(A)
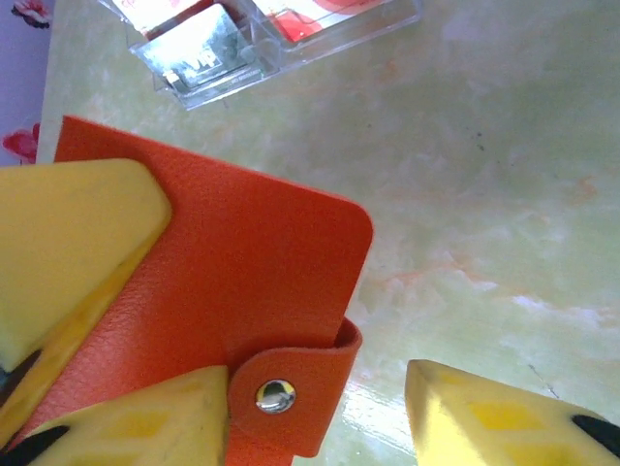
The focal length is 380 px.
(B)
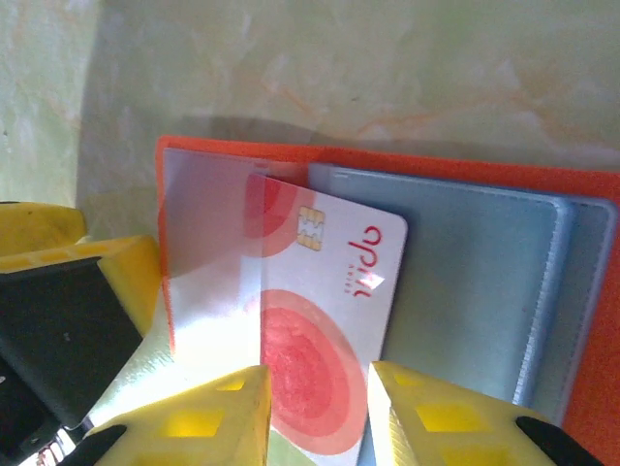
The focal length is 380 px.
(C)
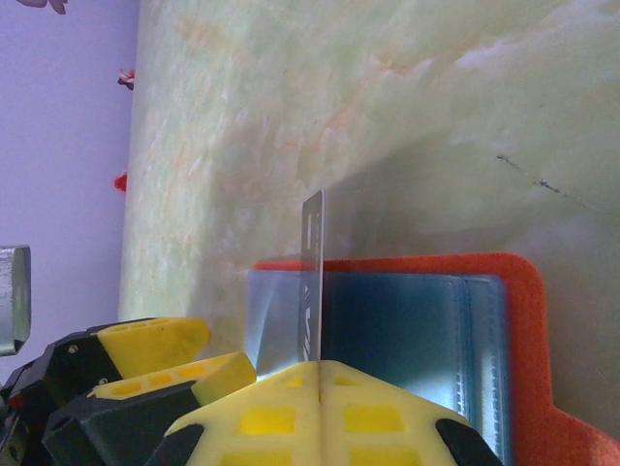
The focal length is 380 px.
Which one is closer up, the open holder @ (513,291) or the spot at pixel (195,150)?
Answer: The open holder @ (513,291) is in front.
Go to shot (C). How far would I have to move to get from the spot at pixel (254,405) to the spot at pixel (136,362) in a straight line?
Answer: It comes to 18.3 cm.
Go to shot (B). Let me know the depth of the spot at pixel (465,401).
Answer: Looks like 7.0 cm.
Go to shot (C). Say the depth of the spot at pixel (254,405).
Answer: The camera is 7.1 cm from the spot at pixel (254,405).
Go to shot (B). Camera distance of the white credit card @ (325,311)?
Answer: Roughly 11.6 cm from the viewpoint.
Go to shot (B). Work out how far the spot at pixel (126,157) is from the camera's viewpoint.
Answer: 17.7 cm or so.
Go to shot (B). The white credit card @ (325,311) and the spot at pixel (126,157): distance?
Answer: Just about 12.6 cm.
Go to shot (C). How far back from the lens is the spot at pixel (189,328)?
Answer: Depth: 23.7 cm.
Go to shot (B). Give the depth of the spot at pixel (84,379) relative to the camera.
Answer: Approximately 12.5 cm.
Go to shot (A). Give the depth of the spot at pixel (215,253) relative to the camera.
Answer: 8.1 cm, roughly.
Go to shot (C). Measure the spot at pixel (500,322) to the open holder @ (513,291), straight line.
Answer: Straight line: 0.8 cm.
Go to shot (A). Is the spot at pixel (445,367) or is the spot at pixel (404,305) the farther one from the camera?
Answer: The more distant is the spot at pixel (404,305).
